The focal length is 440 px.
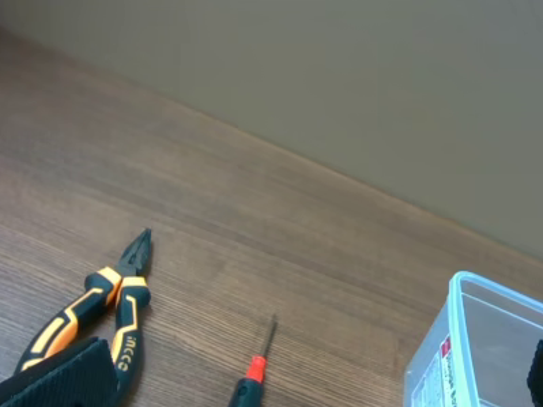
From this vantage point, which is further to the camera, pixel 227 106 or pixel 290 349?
pixel 227 106

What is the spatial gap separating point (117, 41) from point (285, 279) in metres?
0.45

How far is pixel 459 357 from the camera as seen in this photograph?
22.5 centimetres

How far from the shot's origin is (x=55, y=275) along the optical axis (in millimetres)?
321

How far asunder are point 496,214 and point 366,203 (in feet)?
0.65

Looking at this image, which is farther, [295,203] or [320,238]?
[295,203]

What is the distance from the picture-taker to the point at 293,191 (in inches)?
21.18

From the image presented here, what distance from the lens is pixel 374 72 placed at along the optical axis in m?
0.56

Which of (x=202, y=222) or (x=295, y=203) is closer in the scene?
(x=202, y=222)

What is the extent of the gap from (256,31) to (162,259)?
0.35 m

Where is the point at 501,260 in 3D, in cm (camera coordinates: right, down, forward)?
(31.1, 7.7, 56.3)

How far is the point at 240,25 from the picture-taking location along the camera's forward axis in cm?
58.5

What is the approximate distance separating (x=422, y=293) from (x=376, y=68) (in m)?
0.29

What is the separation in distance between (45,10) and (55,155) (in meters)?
0.33

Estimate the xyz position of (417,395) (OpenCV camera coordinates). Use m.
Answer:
(0.096, 0.127, 0.282)

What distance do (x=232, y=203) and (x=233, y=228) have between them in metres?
0.04

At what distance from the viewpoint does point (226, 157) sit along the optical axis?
21.85 inches

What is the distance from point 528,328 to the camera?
0.29m

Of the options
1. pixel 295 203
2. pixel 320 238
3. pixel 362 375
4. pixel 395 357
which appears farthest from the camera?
pixel 295 203

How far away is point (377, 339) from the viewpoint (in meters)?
0.36

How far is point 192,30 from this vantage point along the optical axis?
60.6cm

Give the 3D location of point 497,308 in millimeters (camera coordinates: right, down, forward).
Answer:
(159, 74, 294)

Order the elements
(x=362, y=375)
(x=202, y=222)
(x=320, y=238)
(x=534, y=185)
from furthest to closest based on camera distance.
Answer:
(x=534, y=185) > (x=320, y=238) > (x=202, y=222) > (x=362, y=375)
